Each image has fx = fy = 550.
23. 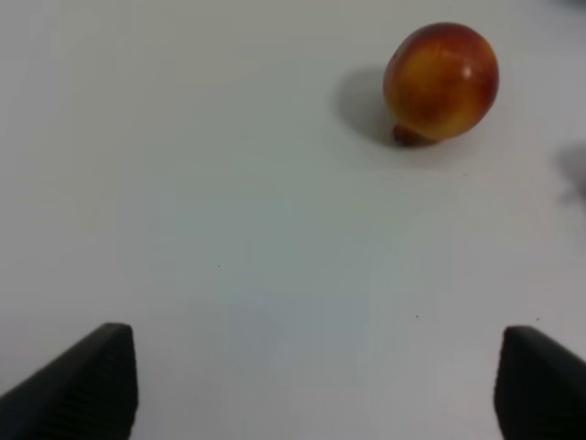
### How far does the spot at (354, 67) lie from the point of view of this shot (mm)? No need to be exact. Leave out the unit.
455

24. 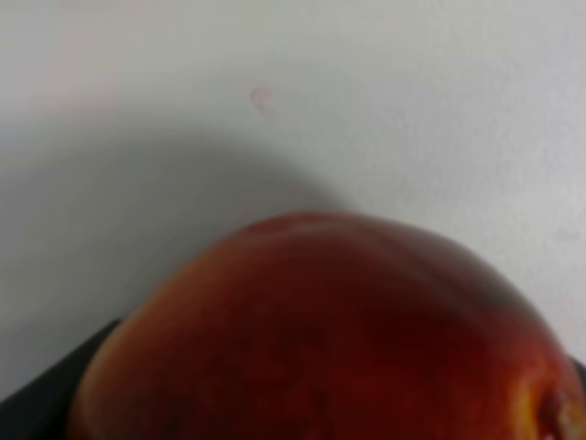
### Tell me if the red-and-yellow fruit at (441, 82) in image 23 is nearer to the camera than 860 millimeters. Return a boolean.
true

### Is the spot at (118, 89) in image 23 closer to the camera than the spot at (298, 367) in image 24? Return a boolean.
false

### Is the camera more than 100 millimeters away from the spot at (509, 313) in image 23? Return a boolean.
true

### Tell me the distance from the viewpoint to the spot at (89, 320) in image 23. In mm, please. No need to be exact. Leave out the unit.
344

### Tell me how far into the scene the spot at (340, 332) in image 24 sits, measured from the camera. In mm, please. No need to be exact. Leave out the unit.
77

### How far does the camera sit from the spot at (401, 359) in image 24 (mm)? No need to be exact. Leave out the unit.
75

